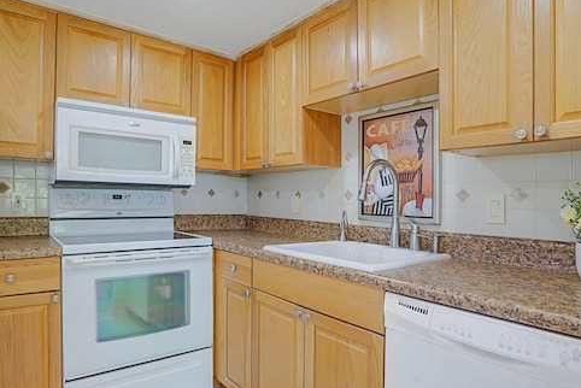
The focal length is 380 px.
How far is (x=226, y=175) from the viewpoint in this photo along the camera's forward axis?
2.92m

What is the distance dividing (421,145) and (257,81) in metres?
1.14

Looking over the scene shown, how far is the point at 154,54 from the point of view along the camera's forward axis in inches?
90.6

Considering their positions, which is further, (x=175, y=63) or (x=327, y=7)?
(x=175, y=63)

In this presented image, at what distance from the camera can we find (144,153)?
2.12 metres

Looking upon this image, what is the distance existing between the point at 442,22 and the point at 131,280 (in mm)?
1773

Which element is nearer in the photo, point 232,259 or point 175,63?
point 232,259

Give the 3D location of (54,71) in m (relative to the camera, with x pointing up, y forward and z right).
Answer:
(0.65, 1.98, -1.25)

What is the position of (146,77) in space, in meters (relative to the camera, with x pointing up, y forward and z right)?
(0.70, 2.27, -0.87)

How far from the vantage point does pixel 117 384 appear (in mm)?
1806

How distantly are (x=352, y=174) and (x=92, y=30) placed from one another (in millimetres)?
1659

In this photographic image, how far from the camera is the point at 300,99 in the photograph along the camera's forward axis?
2100 millimetres

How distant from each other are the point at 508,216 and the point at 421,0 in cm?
91

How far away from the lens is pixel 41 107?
76.5 inches

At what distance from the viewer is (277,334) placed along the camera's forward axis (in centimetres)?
169

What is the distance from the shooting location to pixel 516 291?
1086 millimetres

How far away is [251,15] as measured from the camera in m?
2.06

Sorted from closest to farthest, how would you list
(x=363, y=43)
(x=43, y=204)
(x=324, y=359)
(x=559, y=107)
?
(x=559, y=107), (x=324, y=359), (x=363, y=43), (x=43, y=204)

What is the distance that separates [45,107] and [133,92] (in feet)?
1.55

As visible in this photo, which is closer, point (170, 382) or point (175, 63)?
point (170, 382)

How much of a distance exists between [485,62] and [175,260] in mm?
1632

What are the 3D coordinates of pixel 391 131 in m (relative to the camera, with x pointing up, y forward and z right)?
(0.32, 1.99, 0.51)

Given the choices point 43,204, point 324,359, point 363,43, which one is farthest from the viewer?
point 43,204
